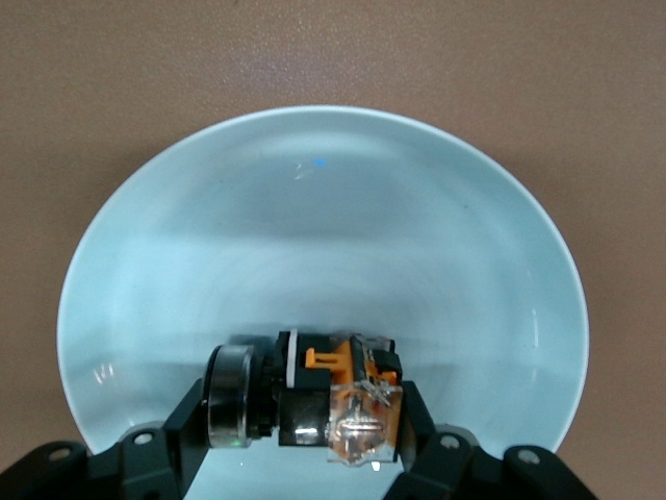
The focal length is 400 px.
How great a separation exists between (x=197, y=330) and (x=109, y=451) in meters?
0.051

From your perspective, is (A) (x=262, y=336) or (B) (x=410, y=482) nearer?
(B) (x=410, y=482)

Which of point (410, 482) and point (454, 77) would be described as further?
point (454, 77)

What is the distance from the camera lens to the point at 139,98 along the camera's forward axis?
0.132 m

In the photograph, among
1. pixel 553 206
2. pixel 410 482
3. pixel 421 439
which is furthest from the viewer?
pixel 553 206

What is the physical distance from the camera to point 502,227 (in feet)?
0.444

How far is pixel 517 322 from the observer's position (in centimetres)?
15.0

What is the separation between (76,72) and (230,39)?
52 mm

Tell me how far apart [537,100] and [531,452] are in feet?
0.354

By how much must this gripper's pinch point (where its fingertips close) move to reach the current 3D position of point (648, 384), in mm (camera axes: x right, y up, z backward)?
(140, 5, -1)

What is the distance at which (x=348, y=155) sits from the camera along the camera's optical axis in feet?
0.430

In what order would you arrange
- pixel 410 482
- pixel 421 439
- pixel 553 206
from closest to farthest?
1. pixel 410 482
2. pixel 421 439
3. pixel 553 206

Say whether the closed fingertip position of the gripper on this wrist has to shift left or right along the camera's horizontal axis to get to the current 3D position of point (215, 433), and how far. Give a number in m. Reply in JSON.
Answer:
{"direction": "left", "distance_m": 0.028}

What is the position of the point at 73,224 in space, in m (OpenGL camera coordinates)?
(-0.095, 0.010, -0.144)

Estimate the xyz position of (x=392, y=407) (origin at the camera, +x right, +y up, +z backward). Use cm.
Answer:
(1.9, -5.1, -13.2)

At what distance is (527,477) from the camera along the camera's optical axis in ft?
0.314

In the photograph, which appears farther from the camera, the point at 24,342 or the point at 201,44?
the point at 24,342

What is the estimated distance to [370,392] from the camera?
13.1 centimetres

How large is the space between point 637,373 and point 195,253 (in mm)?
182

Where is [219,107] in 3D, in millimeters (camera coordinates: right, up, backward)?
(-39, 48, -133)

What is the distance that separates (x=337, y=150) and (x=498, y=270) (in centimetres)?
7.1

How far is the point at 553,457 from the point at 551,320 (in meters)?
0.053

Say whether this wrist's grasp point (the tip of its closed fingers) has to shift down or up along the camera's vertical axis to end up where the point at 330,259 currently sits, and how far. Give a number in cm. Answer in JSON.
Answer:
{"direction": "up", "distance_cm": 5.7}

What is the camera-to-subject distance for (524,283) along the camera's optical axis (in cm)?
14.2

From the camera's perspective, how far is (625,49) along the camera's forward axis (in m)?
0.129

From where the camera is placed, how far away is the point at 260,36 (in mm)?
127

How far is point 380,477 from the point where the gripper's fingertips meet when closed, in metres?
0.050
